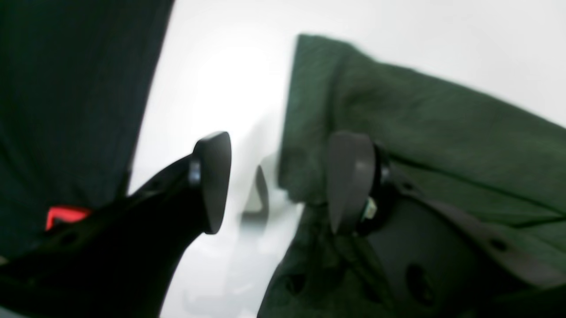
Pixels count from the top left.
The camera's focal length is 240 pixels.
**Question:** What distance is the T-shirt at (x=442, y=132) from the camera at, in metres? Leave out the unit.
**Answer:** 0.161

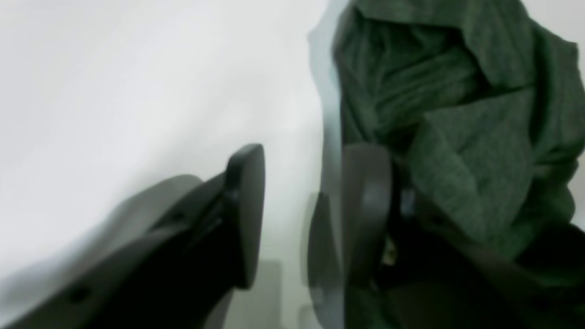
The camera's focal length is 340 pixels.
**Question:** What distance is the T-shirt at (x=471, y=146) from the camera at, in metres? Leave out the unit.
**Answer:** 0.148

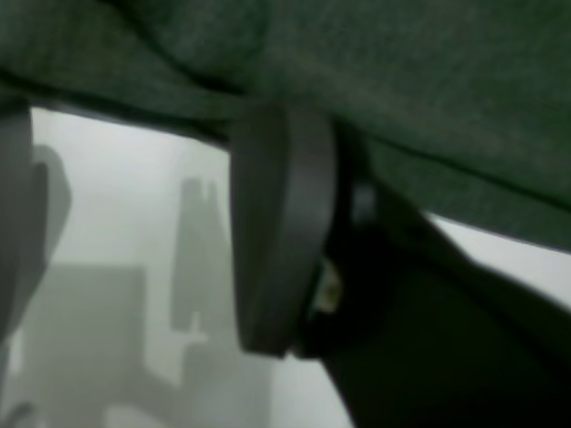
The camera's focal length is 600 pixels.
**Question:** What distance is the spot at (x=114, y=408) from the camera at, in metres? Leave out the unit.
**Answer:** 0.198

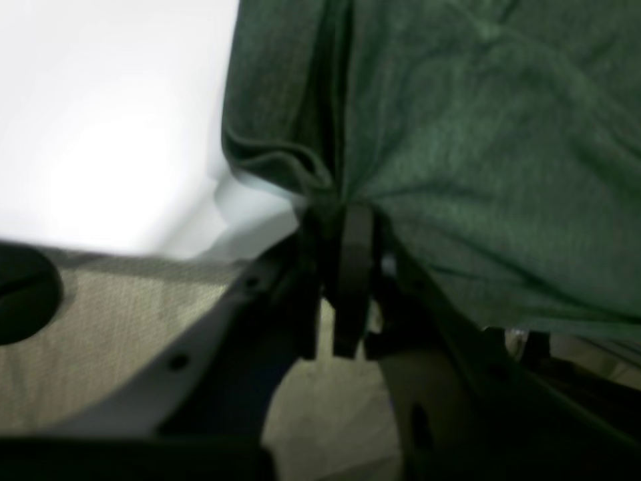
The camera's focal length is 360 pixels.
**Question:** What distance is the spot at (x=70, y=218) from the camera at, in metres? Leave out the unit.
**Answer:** 0.110

